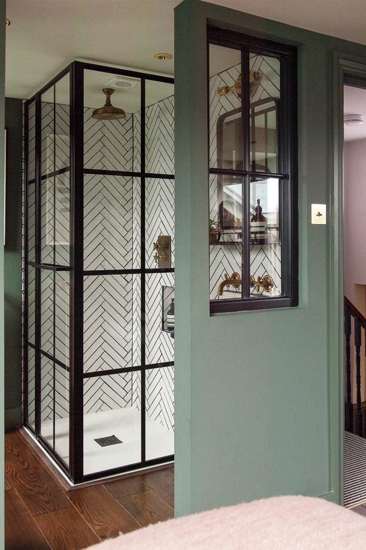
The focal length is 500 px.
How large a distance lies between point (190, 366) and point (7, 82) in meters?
2.37

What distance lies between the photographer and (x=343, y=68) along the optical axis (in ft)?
8.36

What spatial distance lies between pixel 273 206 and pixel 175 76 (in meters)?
0.77

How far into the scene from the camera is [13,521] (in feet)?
8.20

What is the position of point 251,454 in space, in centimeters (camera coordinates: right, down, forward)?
(31, 82, 227)

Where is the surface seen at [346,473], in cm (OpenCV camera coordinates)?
(100, 122, 305)

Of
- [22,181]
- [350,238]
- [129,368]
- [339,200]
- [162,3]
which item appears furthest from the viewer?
[350,238]

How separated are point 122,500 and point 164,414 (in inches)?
32.3

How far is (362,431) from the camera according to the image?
4.26 meters

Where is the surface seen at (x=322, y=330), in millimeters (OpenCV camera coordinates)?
(701, 277, 2510)

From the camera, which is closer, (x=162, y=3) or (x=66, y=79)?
(x=162, y=3)

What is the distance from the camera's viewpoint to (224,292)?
2289mm

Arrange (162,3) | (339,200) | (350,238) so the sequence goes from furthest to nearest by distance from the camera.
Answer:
1. (350,238)
2. (339,200)
3. (162,3)

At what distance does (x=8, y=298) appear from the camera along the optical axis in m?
3.80

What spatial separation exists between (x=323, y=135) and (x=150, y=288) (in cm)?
154

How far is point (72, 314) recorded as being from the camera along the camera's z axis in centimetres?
296

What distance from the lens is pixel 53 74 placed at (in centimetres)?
314

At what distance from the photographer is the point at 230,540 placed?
1035 millimetres

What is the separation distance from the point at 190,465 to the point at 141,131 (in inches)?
79.7

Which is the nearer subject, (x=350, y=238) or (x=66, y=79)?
(x=66, y=79)

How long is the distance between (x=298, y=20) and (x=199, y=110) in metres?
0.70

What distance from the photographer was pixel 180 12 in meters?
2.14

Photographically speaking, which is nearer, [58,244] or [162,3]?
[162,3]
